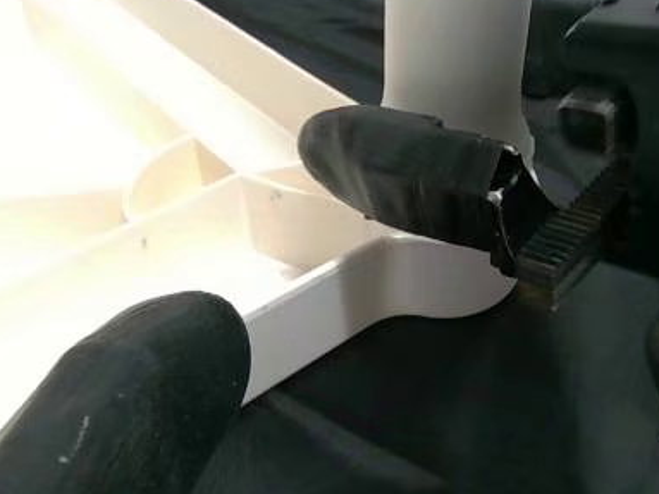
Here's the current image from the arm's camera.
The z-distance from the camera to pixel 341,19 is 0.321 m.
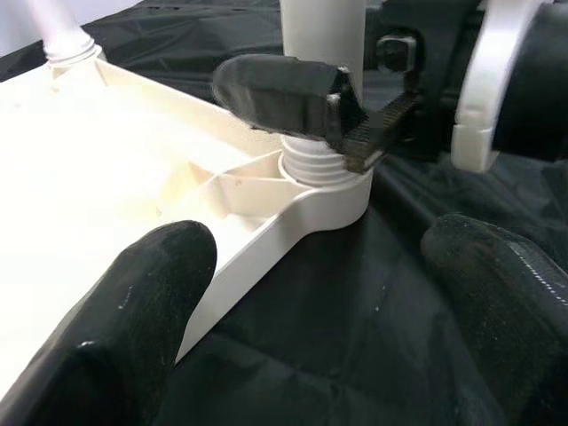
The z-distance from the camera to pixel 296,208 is 0.185 m.
